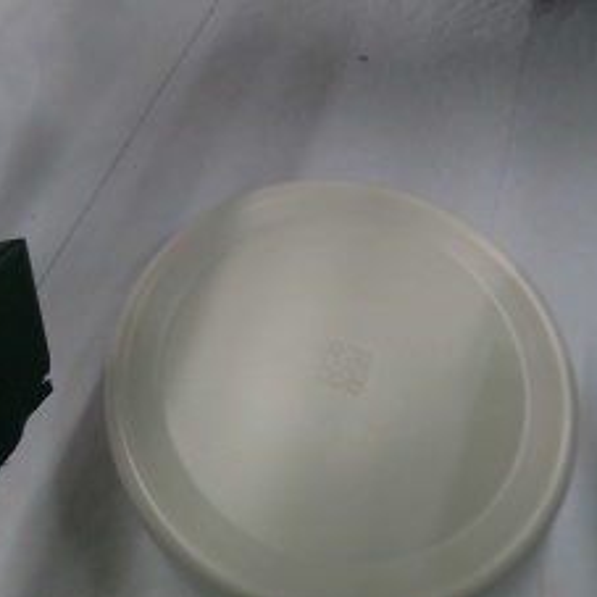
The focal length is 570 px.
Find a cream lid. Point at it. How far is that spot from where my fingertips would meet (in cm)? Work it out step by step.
Where the fingertips would meet: pixel (320, 291), depth: about 10.8 cm
Cream lid: pixel (343, 401), depth: about 9.9 cm
Forward = object depth - fingertip depth = 9.9 - 10.8 = -0.9 cm
Right of the fingertips: about 0.4 cm
Down from the fingertips: about 1.9 cm
Distance = sqrt(forward^2 + right^2 + down^2) = sqrt((-0.9)^2 + 0.4^2 + 1.9^2) = 2.1 cm
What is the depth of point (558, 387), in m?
0.101
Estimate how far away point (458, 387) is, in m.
0.101
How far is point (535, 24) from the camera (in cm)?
17.7
